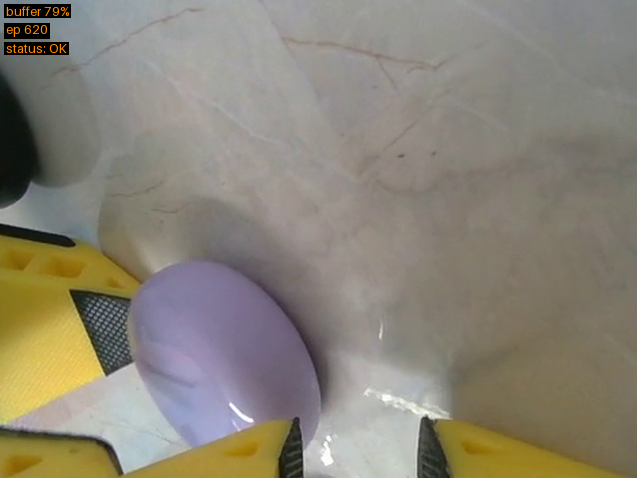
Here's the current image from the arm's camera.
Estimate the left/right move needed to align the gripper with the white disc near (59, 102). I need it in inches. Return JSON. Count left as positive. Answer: {"left_in": 3.0}
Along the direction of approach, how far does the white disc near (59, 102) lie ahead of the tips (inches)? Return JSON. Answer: {"estimate_in": 2.7}
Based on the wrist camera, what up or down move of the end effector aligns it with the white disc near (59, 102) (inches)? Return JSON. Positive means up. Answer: {"up_in": 1.8}
